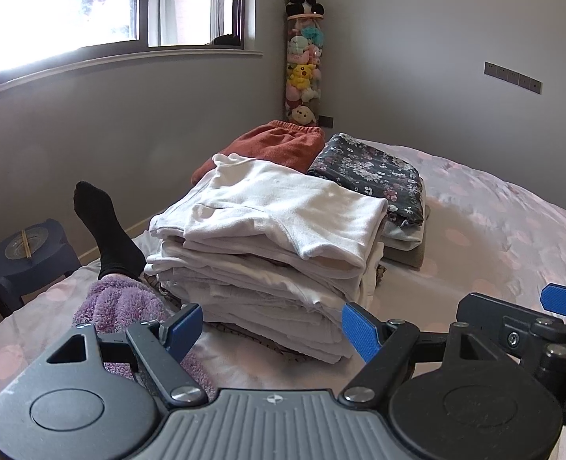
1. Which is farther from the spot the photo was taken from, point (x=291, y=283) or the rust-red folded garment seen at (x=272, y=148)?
the rust-red folded garment seen at (x=272, y=148)
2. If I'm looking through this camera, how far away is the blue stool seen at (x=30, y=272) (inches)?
~19.6 inches
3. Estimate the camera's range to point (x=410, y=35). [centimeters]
~153.9 centimeters
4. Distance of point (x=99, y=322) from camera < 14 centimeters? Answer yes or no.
no
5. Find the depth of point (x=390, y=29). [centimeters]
~159.0 centimeters
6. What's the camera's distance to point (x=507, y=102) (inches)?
~54.0 inches
